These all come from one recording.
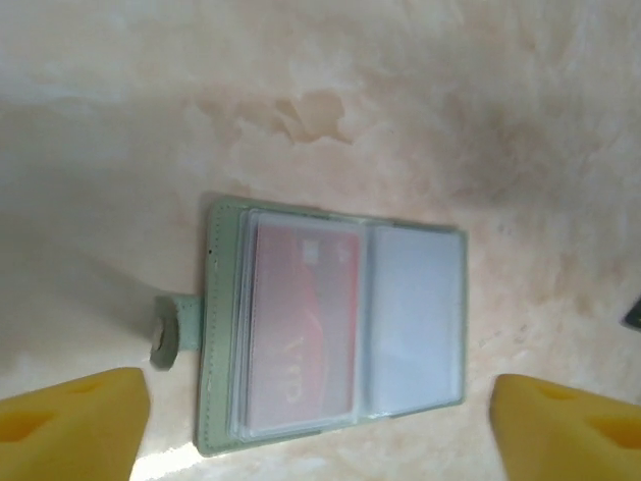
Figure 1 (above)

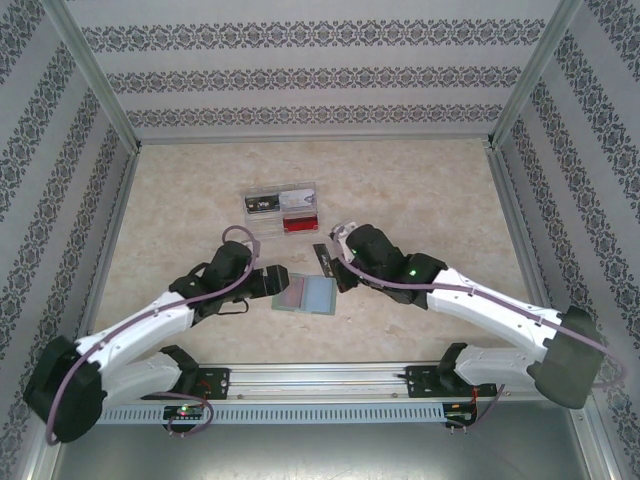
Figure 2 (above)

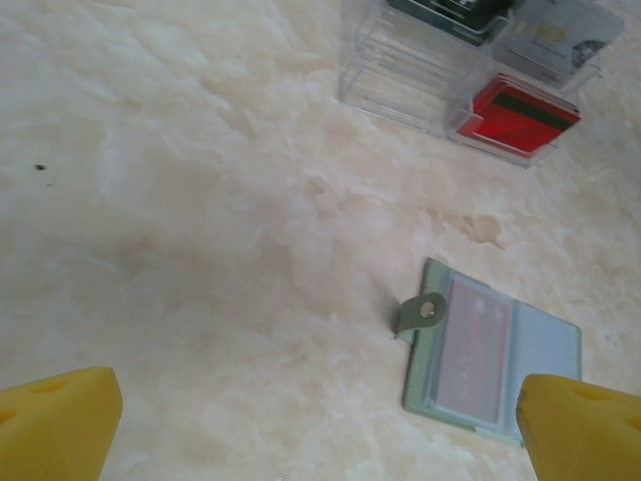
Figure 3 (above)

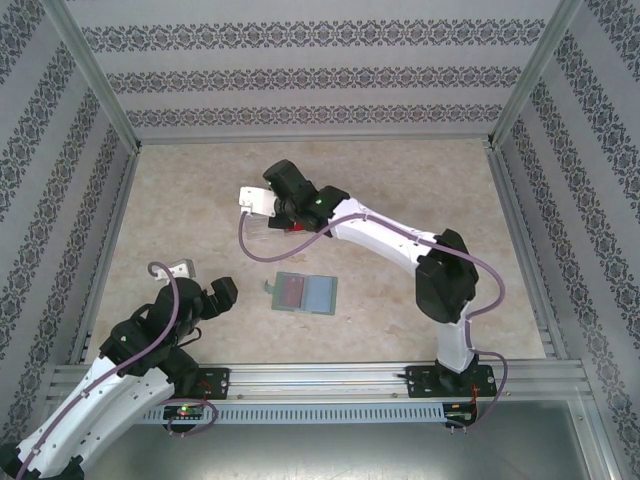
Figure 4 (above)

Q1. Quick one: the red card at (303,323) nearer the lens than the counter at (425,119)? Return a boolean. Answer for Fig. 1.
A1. true

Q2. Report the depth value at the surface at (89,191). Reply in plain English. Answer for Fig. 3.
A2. The camera is separated from the surface at (89,191) by 20.7 centimetres.

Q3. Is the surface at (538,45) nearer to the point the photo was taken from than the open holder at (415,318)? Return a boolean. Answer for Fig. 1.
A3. false

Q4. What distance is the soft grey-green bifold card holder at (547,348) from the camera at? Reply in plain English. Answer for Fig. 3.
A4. The soft grey-green bifold card holder at (547,348) is at a depth of 30.5 centimetres.

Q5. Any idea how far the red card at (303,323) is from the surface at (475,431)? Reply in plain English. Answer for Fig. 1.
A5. The estimated distance from the surface at (475,431) to the red card at (303,323) is 14.9 centimetres.

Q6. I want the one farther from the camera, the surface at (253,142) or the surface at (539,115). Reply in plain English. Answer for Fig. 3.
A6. Measured from the camera, the farther of the surface at (253,142) and the surface at (539,115) is the surface at (539,115).

